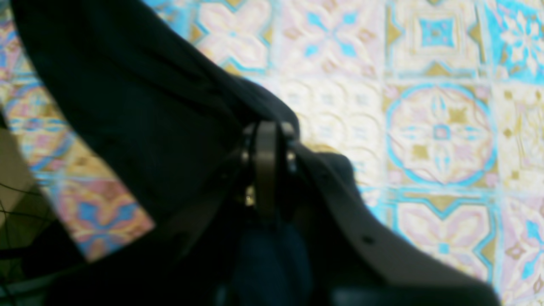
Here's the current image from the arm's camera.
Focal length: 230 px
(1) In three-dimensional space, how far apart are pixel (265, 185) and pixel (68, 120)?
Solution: 8.3 inches
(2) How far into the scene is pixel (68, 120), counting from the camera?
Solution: 8.0 inches
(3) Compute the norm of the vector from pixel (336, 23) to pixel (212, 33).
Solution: 4.5 inches
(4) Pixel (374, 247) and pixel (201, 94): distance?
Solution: 6.5 inches
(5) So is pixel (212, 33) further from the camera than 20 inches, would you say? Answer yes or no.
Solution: No
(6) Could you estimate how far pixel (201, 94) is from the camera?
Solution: 7.2 inches
